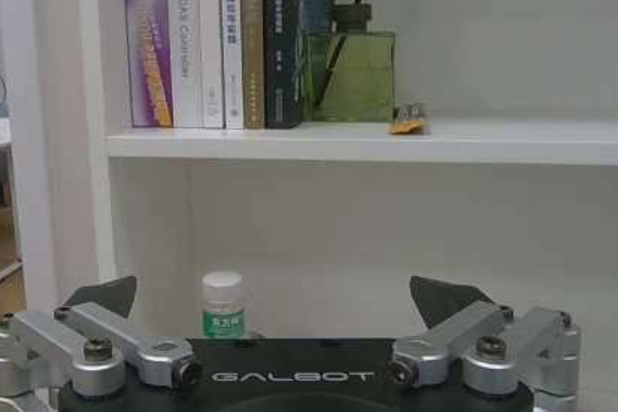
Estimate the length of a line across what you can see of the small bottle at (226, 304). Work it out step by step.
True size ≈ 3.7 cm
Opposite edges: (203, 304), (242, 304)
Size in pixels = 242 − 203 = 39 px
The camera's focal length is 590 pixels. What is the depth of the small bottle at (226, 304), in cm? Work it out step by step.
Depth = focal length × true size / size in pixels = 590 × 3.7 / 39 = 56.0 cm
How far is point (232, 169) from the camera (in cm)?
76.2
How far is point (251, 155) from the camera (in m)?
0.505
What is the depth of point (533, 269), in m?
0.706
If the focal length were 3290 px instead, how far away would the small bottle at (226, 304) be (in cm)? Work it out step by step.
Depth = focal length × true size / size in pixels = 3290 × 3.7 / 39 = 312.1 cm
